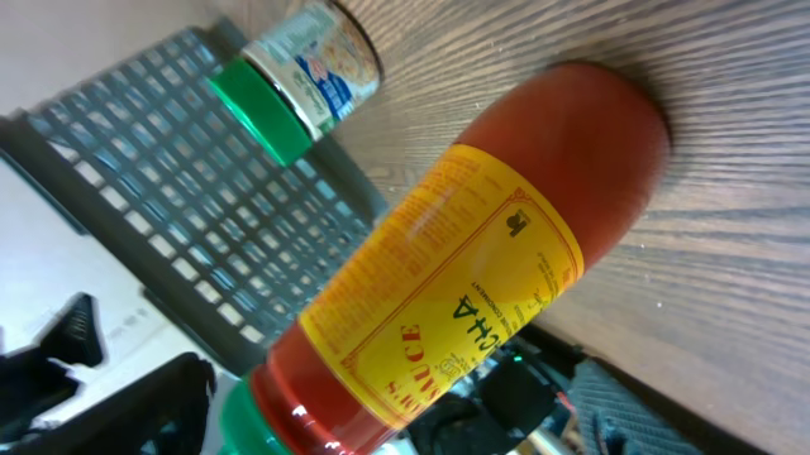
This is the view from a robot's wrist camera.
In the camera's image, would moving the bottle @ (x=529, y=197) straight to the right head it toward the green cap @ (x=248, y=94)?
No
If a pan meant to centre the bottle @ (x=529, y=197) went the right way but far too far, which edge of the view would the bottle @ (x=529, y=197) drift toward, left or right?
Left
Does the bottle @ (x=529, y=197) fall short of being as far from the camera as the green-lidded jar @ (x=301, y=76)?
Yes
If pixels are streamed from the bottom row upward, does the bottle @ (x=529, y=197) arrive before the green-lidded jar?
Yes
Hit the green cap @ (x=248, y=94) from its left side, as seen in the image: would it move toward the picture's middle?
Yes
